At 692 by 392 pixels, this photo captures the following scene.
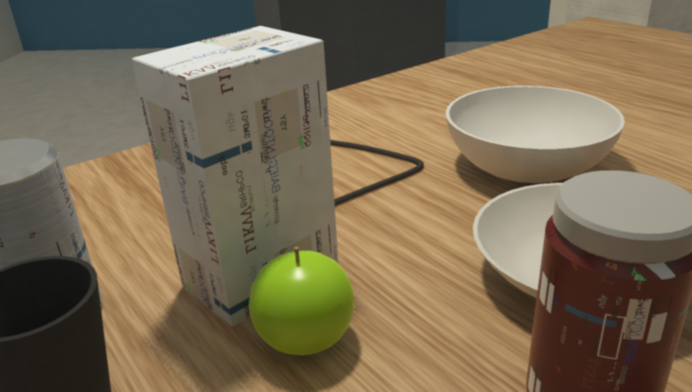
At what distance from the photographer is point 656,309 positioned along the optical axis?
0.263 metres

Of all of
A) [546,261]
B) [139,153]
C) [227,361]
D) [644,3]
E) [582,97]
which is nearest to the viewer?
[546,261]

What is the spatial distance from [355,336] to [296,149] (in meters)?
0.126

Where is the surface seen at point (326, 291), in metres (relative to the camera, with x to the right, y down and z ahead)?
(-0.012, 0.055, 0.352)

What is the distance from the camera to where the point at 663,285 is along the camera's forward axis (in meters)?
0.257

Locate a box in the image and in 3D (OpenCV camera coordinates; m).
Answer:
(240, 157), at (-0.063, -0.023, 0.364)

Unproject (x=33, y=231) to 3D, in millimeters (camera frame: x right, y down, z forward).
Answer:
(-185, 21, 361)

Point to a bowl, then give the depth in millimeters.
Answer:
(533,127), 630 millimeters

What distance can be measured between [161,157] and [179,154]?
27 mm

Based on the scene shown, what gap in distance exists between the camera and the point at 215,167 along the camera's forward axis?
354 millimetres

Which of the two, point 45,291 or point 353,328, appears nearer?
point 45,291

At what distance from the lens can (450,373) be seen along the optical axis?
1.179ft

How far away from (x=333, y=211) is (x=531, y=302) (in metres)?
0.150

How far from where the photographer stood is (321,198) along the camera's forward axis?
425 mm

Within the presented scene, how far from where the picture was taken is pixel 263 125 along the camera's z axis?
0.369 m

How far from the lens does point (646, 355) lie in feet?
0.905

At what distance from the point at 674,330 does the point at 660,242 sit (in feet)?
0.172

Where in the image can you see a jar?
(612, 285)

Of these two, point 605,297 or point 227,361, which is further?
point 227,361

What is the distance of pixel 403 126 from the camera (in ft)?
2.277
